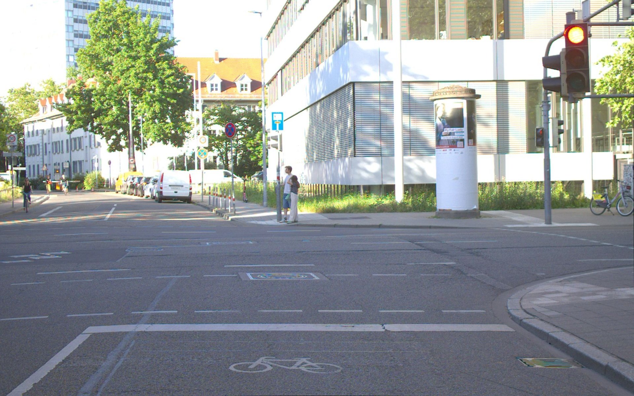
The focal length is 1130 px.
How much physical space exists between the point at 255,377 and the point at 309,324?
120 inches

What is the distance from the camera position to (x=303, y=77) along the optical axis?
7225cm

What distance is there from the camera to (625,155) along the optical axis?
48.3m

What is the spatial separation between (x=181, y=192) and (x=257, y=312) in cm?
5056

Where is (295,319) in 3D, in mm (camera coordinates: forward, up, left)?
(12233, -1345, 207)

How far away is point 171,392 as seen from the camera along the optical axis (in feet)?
26.9

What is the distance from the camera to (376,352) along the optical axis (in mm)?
10020

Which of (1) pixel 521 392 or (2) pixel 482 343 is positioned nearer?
(1) pixel 521 392

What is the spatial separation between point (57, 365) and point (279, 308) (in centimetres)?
419

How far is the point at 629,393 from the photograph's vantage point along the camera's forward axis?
27.5 feet

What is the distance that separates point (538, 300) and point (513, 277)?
2.80m

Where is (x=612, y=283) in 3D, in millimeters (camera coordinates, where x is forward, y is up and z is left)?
(15394, -1211, -4042)

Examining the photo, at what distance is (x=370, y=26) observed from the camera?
51354mm

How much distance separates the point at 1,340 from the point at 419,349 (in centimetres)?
407

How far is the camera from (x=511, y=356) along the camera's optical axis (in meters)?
9.96

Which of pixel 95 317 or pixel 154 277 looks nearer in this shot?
pixel 95 317

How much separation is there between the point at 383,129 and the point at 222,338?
36.8 m

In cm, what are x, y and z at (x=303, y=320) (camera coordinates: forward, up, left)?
(1199, -134, 12)

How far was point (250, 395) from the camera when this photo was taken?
316 inches

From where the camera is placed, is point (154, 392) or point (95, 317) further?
point (95, 317)

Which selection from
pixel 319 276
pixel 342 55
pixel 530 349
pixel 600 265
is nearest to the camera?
pixel 530 349

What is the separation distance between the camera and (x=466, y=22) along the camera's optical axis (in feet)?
156

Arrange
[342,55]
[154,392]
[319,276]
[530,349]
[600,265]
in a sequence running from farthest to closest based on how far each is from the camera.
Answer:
[342,55], [600,265], [319,276], [530,349], [154,392]
